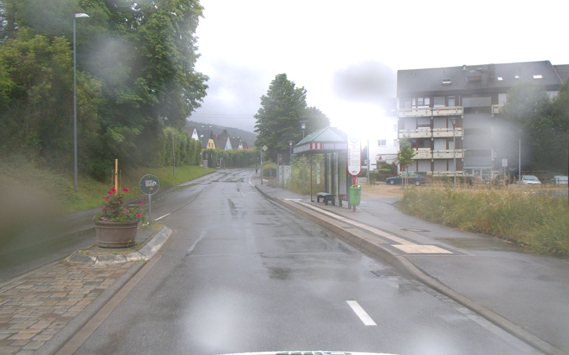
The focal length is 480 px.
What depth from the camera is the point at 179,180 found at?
52.1 m

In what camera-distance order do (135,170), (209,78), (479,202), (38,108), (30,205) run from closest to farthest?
(479,202), (30,205), (38,108), (209,78), (135,170)

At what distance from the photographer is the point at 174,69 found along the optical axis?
31.7m

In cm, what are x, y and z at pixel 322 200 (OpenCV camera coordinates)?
(166, 123, 2362)

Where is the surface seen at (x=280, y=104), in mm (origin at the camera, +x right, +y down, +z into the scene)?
(-1202, -9485, 67559)

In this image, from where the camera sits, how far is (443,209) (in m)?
15.2

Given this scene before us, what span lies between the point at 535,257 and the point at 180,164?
66.4 meters

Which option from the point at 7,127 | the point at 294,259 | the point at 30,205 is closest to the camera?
the point at 294,259

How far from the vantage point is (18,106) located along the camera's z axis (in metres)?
22.2

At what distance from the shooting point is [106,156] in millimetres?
30350

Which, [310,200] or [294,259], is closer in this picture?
[294,259]

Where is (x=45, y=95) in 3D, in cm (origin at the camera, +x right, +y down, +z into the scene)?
(-1079, -336, 2117)

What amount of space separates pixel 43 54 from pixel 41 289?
19.1 metres

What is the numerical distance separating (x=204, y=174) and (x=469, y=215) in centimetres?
6367

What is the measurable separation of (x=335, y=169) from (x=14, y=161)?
14.2 metres

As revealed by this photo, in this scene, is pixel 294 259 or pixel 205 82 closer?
pixel 294 259

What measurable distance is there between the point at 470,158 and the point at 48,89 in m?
54.2

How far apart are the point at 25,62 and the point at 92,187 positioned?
7.35m

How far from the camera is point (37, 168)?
22.6 metres

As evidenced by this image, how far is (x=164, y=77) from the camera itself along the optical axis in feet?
104

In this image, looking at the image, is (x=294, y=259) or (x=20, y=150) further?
(x=20, y=150)

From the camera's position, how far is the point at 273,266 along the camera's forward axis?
782cm

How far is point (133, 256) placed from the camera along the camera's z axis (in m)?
8.27
